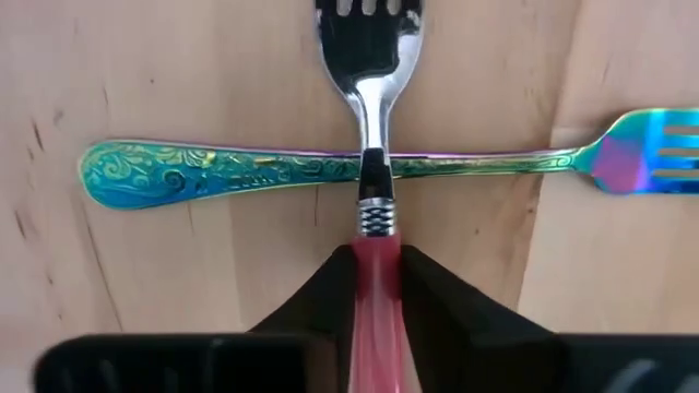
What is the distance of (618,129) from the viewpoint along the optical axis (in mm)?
87

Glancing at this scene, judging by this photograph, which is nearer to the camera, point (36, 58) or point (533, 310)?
point (36, 58)

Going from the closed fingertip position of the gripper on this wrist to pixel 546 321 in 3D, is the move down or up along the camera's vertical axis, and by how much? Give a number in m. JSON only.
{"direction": "down", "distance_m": 0.019}

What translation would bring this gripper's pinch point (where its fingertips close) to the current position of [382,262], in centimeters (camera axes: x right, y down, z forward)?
(-0.1, -0.2, -2.0)

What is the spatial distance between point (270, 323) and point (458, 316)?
0.112ft

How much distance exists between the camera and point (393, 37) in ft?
0.249

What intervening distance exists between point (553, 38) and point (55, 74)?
114 millimetres

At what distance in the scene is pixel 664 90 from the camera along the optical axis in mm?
86

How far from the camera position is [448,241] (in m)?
0.097

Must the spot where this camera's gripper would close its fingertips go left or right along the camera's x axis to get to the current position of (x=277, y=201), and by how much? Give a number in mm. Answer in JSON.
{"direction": "left", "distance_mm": 28}

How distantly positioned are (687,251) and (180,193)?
14.1 cm

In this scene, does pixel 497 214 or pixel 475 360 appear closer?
pixel 475 360

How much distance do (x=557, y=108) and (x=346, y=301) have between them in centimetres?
6.9

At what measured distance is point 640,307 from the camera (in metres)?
0.107

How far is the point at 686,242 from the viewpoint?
0.100 metres

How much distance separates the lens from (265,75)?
8.1 centimetres

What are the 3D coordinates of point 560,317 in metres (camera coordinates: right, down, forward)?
(0.065, 0.036, 0.107)

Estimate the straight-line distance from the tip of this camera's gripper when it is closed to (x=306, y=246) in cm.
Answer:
2.7

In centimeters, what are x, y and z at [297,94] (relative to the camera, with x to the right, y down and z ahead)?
(-1.1, -2.4, 8.2)

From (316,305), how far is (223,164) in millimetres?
41

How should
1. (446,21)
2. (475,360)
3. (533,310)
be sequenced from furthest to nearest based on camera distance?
(533,310)
(446,21)
(475,360)

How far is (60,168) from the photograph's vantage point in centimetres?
8.6

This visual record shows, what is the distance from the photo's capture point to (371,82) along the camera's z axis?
7.8 centimetres

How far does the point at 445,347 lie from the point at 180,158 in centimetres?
7.4

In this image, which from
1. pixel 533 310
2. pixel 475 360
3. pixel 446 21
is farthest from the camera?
pixel 533 310

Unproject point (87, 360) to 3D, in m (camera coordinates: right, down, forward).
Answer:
(-0.025, 0.016, 0.034)

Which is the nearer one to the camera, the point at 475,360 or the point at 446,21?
the point at 475,360
